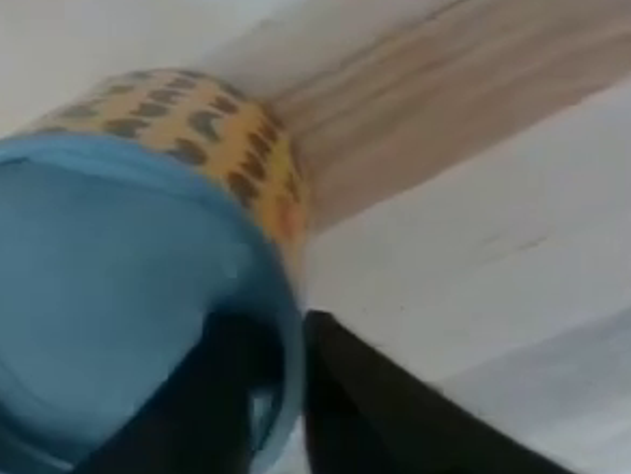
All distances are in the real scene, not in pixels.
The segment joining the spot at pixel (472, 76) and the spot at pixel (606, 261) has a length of 5 centimeters.
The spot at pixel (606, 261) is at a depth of 14 centimeters.
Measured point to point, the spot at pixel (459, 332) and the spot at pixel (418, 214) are 3 centimeters apart.
